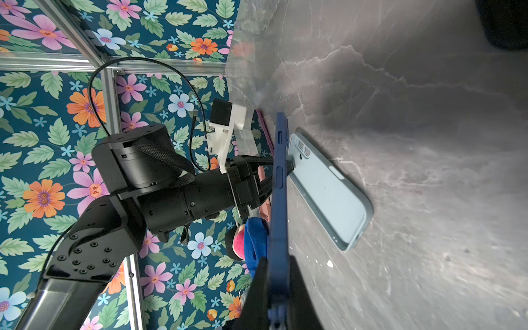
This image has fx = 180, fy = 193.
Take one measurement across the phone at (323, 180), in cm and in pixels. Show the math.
True size: about 16.4 cm
Edges: (291, 135), (361, 235)
Size in pixels = sqrt((361 - 291)^2 + (235 - 135)^2) = 122 px
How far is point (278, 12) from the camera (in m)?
0.285
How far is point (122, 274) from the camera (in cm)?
60.4
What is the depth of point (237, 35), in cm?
50.6
